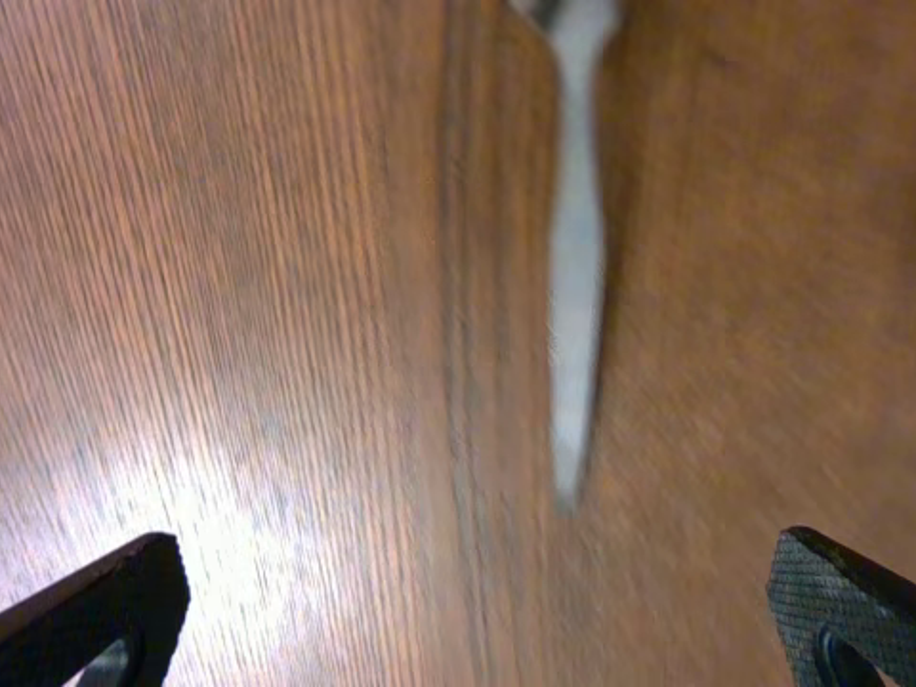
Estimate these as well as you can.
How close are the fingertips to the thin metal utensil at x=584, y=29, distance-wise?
Distance is 9.5 centimetres.
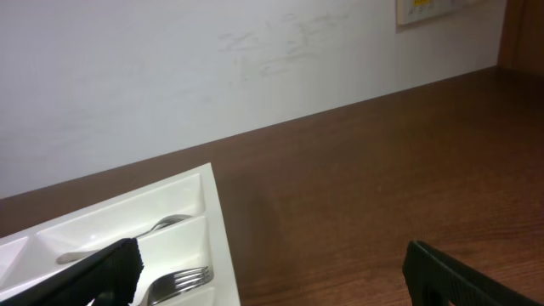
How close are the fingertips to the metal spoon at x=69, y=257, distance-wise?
Distance is 41.2 centimetres.
